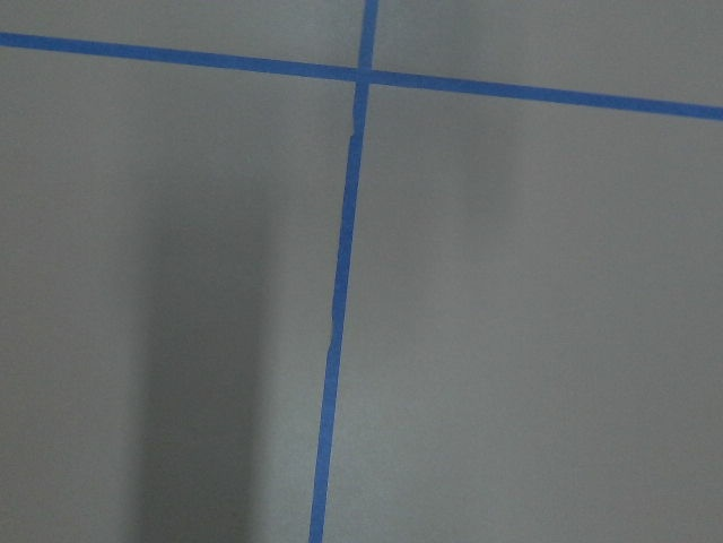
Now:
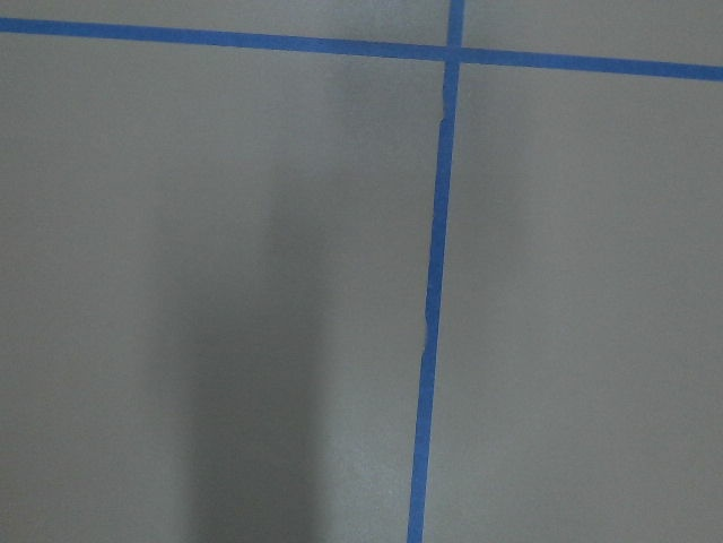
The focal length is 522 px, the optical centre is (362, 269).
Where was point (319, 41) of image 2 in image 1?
[240, 58]
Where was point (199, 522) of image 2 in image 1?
[121, 497]
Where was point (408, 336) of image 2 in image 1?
[316, 332]
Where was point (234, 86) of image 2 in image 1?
[160, 98]
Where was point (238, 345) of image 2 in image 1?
[160, 337]
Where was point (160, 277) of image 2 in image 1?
[88, 273]
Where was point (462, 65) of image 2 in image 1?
[371, 85]
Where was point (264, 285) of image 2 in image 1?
[185, 283]
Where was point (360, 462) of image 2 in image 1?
[270, 444]
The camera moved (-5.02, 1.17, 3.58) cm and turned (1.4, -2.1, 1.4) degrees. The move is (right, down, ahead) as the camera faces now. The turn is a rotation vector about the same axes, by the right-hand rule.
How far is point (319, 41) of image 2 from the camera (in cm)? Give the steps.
Match in image 1: (240, 58)
Lens distortion: small
With the camera's turn undone = (240, 58) rotated by (-1.4, 2.1, -1.4) degrees = (256, 77)
Parallax in x = 256 - 319 = -63 px
Pixels from centre = 256 - 362 = -106 px
Depth = (focal length * move right - pixels from centre * move ahead) / parallax = (522 * (-5.02) - (-106) * 3.58) / (-63) = (-2620.44 - (-379.48)) / (-63) = -2240.96 / (-63) = 35.6 cm
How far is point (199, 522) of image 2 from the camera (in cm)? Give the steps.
Match in image 1: (121, 497)
Lens distortion: small
With the camera's turn undone = (121, 497) rotated by (-1.4, 2.1, -1.4) degrees = (147, 514)
Parallax in x = 147 - 199 = -52 px
Pixels from centre = 147 - 362 = -215 px
Depth = (focal length * move right - pixels from centre * move ahead) / parallax = (522 * (-5.02) - (-215) * 3.58) / (-52) = (-2620.44 - (-769.7)) / (-52) = -1850.74 / (-52) = 35.6 cm
